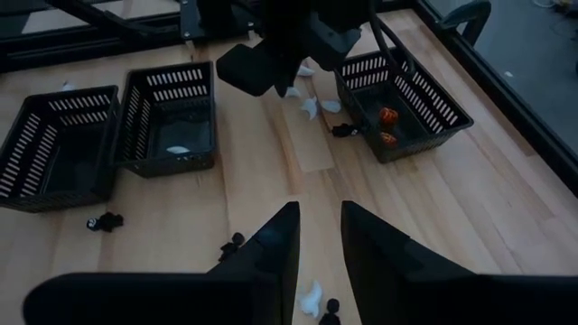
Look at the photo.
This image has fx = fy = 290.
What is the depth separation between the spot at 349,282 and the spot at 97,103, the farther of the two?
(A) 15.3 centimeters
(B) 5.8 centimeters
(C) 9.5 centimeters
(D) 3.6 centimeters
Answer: C
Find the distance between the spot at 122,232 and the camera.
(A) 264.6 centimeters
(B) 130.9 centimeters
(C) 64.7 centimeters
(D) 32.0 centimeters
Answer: D
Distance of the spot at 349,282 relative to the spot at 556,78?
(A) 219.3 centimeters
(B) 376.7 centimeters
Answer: A
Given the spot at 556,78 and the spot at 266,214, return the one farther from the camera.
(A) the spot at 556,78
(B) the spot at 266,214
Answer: A
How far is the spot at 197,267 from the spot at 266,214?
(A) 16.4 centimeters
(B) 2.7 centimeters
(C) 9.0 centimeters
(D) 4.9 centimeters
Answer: C
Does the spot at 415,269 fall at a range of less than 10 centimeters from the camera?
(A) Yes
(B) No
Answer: A
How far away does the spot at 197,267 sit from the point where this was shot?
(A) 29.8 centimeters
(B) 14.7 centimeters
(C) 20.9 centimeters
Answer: A
